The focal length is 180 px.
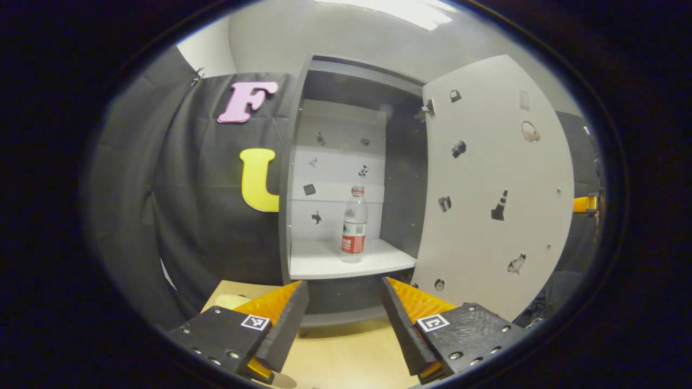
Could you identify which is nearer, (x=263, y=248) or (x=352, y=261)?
(x=352, y=261)

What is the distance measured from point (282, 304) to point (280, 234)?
23.9cm

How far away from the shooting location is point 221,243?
63.5cm

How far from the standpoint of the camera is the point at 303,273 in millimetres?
370

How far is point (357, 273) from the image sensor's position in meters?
0.398

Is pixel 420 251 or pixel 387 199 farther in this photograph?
pixel 387 199

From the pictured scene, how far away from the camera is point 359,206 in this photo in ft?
1.459

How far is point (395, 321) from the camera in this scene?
86 mm

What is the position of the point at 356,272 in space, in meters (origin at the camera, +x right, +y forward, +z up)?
(0.027, 0.398, -0.217)

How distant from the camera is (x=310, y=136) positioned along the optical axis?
0.616 m

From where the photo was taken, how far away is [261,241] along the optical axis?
702mm

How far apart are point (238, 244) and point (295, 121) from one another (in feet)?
2.216

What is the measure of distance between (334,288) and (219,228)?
597 mm

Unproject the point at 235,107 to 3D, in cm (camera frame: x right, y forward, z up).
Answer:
(-58.3, 65.4, 53.7)

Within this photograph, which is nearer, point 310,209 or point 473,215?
point 473,215

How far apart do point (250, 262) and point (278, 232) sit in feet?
0.769

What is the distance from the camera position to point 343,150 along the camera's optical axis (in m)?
0.652
